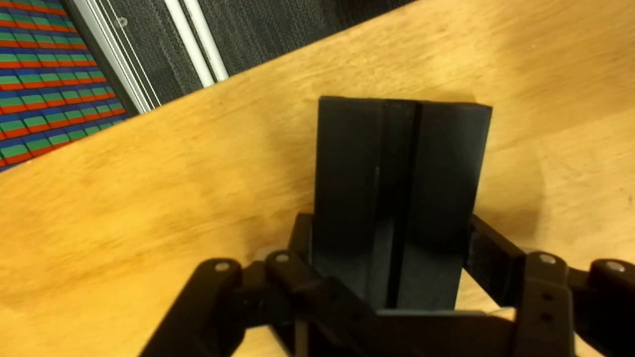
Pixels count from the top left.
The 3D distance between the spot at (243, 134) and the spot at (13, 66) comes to seventy-nine centimetres.
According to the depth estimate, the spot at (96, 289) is nineteen centimetres from the camera.
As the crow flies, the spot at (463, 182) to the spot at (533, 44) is six centimetres.
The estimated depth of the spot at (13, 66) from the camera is sixty-nine centimetres.
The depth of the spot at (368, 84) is fifteen centimetres.
